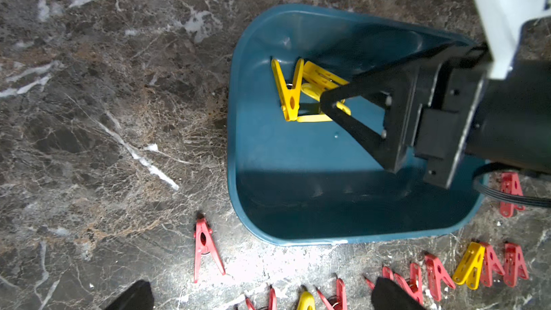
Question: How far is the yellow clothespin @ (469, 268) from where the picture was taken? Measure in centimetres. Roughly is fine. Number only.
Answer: 29

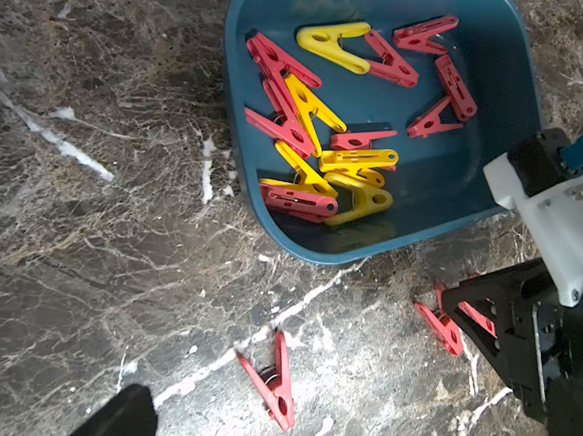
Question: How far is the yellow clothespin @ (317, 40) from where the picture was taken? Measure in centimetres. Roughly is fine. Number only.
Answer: 30

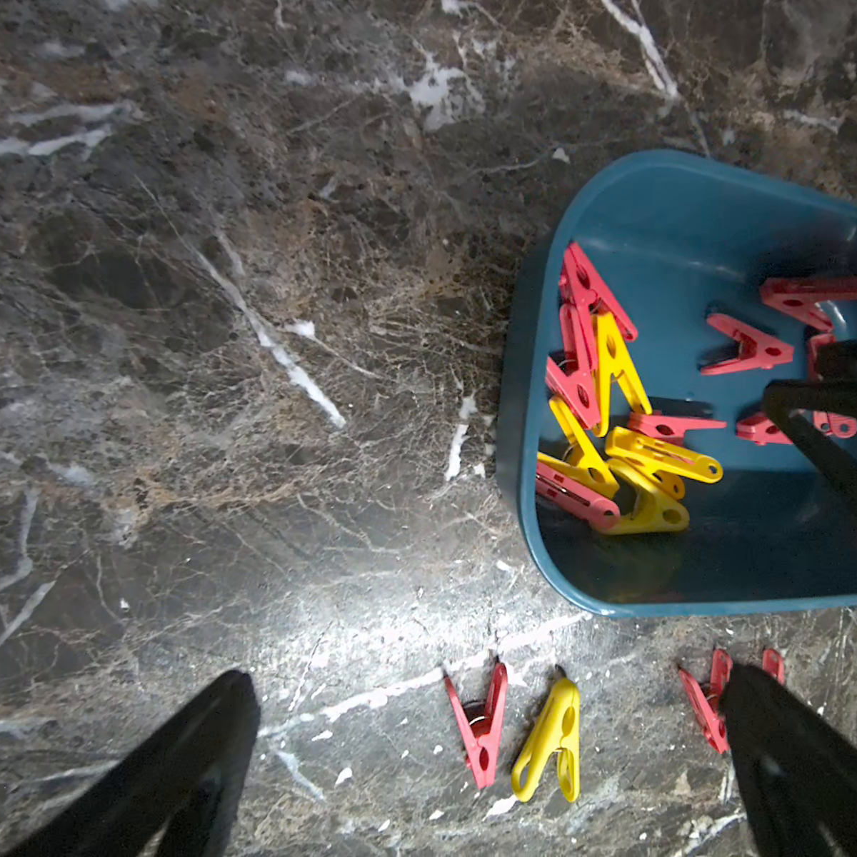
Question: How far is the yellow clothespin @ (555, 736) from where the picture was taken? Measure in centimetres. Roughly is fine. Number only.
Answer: 24

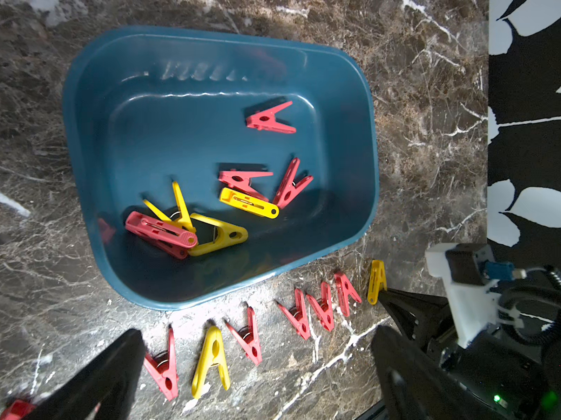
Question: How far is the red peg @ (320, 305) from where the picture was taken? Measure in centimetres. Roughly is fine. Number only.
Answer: 29

